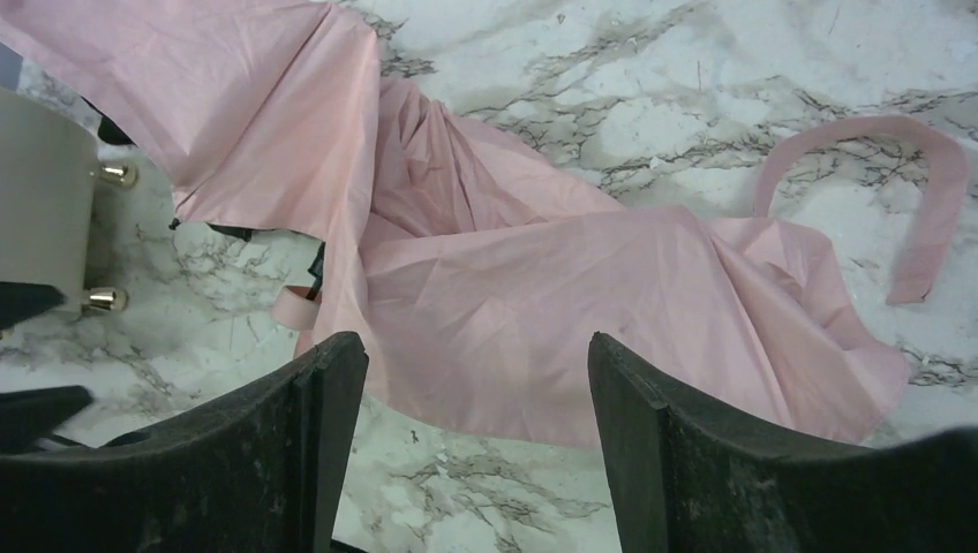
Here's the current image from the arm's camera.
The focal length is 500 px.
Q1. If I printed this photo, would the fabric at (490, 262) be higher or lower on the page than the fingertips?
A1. Higher

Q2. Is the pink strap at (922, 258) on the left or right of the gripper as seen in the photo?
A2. Right

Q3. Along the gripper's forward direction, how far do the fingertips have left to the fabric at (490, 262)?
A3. 6.8 cm

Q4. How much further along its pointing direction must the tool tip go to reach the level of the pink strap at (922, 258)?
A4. 9.7 cm

